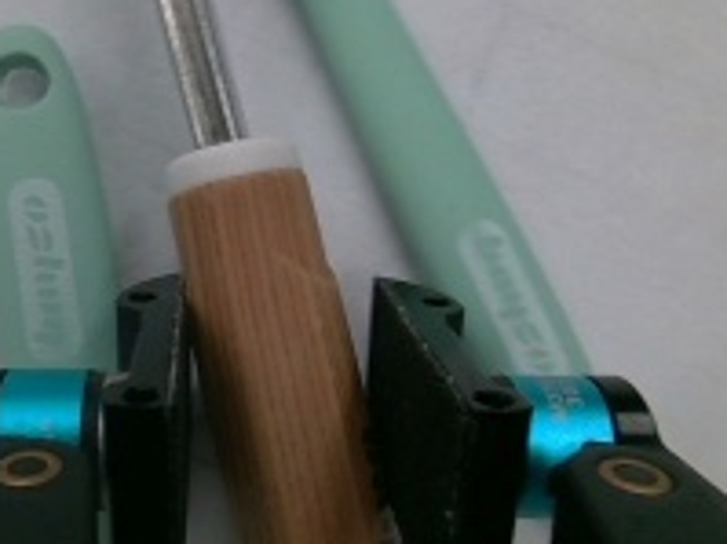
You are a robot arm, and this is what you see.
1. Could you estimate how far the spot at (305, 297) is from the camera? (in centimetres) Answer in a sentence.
From where the picture was taken, the spot at (305, 297) is about 8.5 cm away.
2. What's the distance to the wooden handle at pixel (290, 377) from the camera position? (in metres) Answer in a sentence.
From where the picture was taken, the wooden handle at pixel (290, 377) is about 0.083 m away.
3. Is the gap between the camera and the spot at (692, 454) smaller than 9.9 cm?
no
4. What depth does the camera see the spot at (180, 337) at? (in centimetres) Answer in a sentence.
Seen from the camera, the spot at (180, 337) lies at a depth of 8.1 cm.
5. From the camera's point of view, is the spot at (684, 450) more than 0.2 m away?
no
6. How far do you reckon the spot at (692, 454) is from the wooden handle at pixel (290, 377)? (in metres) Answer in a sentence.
The distance of the spot at (692, 454) from the wooden handle at pixel (290, 377) is about 0.069 m.
